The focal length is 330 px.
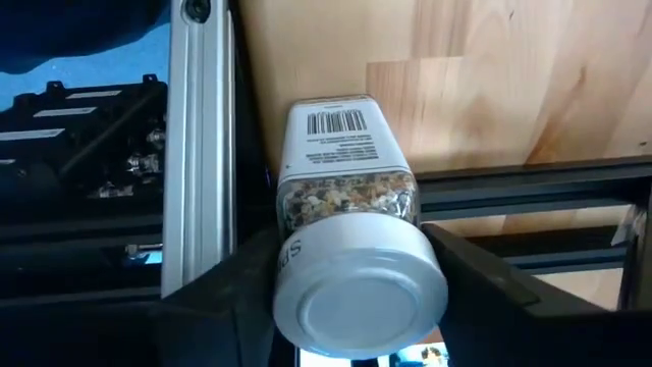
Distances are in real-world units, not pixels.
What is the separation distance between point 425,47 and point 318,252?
0.12m

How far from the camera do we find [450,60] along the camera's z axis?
156 mm

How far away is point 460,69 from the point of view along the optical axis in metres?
0.16

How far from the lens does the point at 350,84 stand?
162 mm

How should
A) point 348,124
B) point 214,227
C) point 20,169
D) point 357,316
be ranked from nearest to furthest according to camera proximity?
point 357,316 < point 214,227 < point 348,124 < point 20,169

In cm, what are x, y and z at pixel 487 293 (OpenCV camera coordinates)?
(3.4, 2.3, 7.0)

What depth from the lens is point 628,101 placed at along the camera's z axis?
168 mm

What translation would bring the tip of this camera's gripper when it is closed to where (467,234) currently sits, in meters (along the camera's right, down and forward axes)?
(0.074, 0.011, 0.088)

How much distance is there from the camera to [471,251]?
8.3 cm

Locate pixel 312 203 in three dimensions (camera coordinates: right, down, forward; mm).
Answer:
(-4, 5, 93)

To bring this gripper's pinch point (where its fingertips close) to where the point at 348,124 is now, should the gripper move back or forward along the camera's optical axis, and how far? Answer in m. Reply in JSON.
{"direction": "forward", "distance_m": 0.019}

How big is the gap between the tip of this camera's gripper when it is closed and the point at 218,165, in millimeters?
54

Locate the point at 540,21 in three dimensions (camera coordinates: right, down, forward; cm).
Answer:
(9.7, -7.4, 14.8)

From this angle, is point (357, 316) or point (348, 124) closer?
point (357, 316)

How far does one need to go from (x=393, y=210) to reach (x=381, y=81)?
0.299ft

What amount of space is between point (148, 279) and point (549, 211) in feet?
0.77

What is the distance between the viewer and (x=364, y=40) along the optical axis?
5.95 inches

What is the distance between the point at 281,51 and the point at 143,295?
0.557 ft

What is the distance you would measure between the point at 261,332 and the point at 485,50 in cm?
15.4

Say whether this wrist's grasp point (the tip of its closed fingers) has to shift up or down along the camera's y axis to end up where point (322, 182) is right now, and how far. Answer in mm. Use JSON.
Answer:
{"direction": "up", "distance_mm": 19}

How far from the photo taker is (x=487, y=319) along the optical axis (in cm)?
7.1

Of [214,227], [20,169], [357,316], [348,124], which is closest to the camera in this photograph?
[357,316]

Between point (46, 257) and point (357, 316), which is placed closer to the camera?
point (357, 316)

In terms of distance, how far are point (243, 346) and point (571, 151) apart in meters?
0.20

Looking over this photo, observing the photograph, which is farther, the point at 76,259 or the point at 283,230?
the point at 76,259

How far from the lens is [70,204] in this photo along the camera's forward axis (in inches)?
7.54

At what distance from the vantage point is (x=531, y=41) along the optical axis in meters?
0.15
